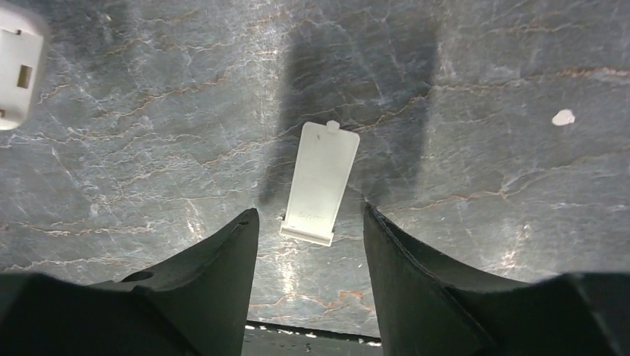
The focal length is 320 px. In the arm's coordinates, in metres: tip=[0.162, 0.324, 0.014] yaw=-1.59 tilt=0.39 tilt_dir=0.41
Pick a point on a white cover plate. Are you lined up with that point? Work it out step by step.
White cover plate: at (320, 182)
Spot straight below the gripper: (312, 208)
Offset right in the picture: about 0.004 m
Offset up in the picture: about 0.015 m
Picture right, in the arm's axes = (cos(yaw), sin(yaw)) = (cos(-1.59), sin(-1.59)) = (-0.019, -1.000)
Picture up, in the arm's axes = (-sin(yaw), cos(yaw)) = (1.000, -0.019)
Move = offset right * picture right + offset up * picture up = 0.004 * (-0.019, -1.000) + 0.015 * (1.000, -0.019) = (0.015, -0.004) m
New position = tip + move = (0.162, 0.324) + (0.015, -0.004) = (0.177, 0.320) m
Distance to move = sqrt(0.015^2 + (-0.004)^2) = 0.016 m
Lined up (within 0.02 m)? 0.016 < 0.02, so yes
